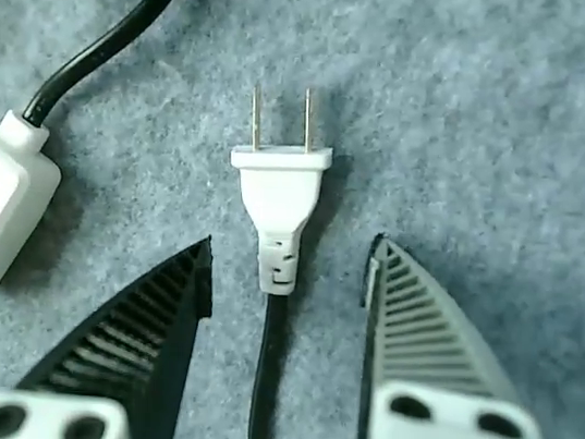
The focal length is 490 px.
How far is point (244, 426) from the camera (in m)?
0.14
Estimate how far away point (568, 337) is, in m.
0.12
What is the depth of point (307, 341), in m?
0.13
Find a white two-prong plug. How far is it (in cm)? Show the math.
Location: (280, 175)
Edge pixels: (241, 177), (317, 200)
Size in the image = sqrt((317 - 241)**2 + (200 - 177)**2) = 79 px
True size ~ 1.9 cm
Distance from the camera = focal length * true size / size in the image = 490 * 1.9 / 79 = 11.8 cm
